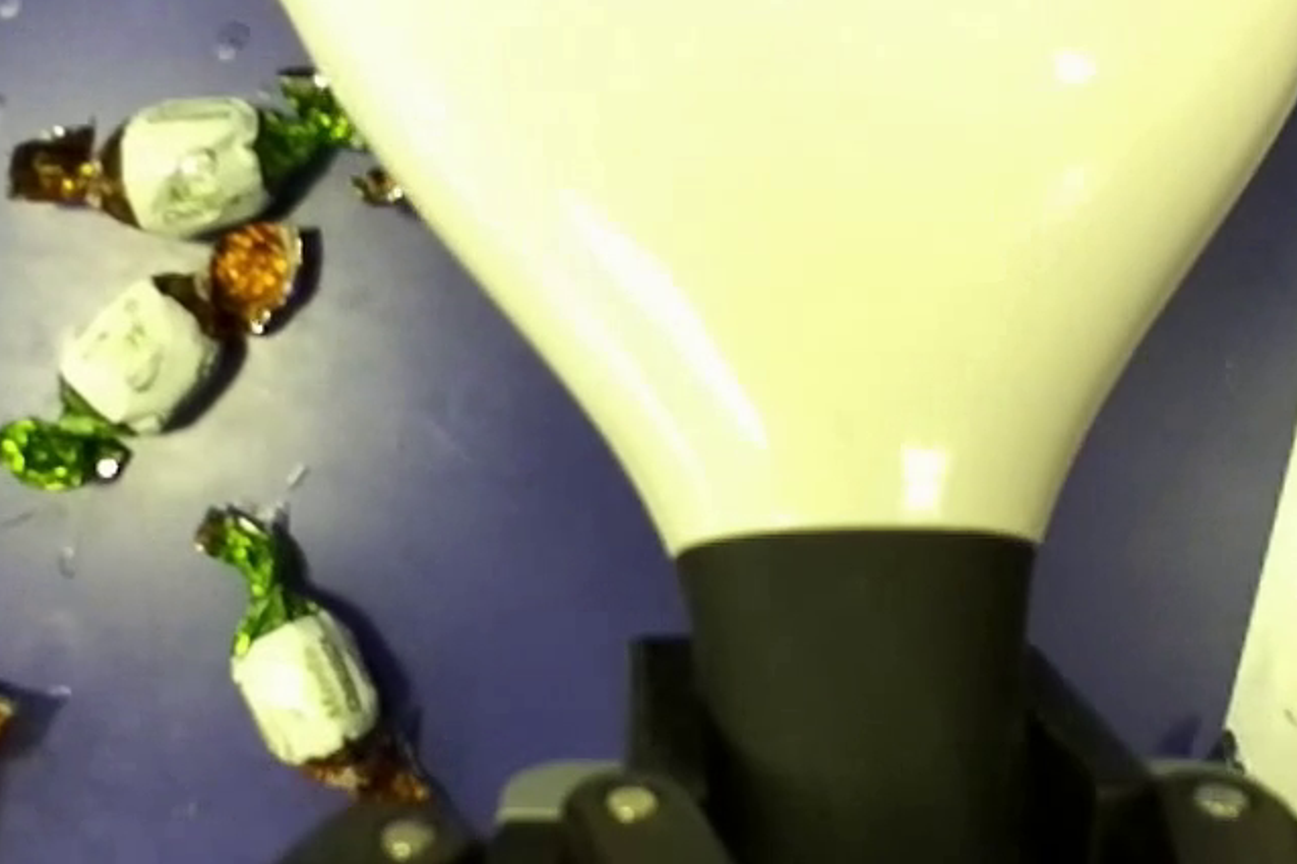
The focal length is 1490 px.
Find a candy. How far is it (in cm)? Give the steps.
Pixel: (303, 677)
Edge pixels: (242, 693), (353, 637)
Size in the image = √((353 − 242)² + (693 − 637)²) = 124 px
Physical size ≈ 2.0 cm
Distance from the camera = focal length × physical size / size in the image = 1490 × 2.0 / 124 = 24.0 cm
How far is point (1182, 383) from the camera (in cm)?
24.6
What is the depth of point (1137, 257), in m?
0.143
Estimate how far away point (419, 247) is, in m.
0.251
